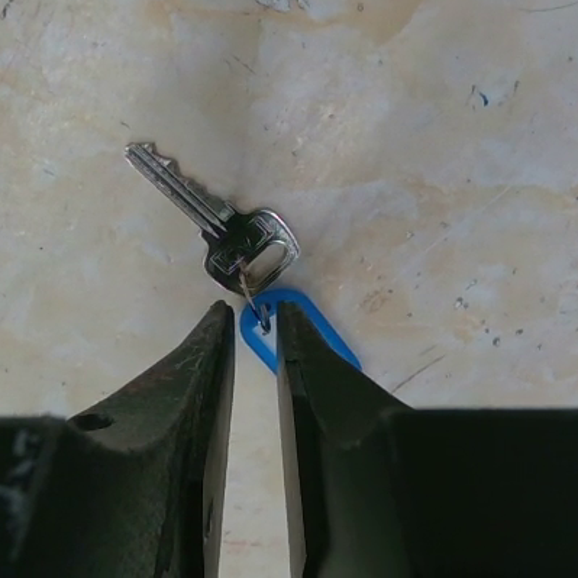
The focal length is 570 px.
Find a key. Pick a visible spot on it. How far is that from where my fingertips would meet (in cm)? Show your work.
Where the fingertips would meet: at (258, 312), depth: about 14.9 cm
Key: at (238, 236), depth: about 15.1 cm
Forward = object depth - fingertip depth = 15.1 - 14.9 = 0.2 cm
Right of the fingertips: about -0.5 cm
Down from the fingertips: about -2.0 cm
Straight-line distance = sqrt(forward^2 + right^2 + down^2) = sqrt(0.2^2 + (-0.5)^2 + (-2.0)^2) = 2.1 cm
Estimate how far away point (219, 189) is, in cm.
14.7
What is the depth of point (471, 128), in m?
0.148
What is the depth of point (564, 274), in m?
0.170
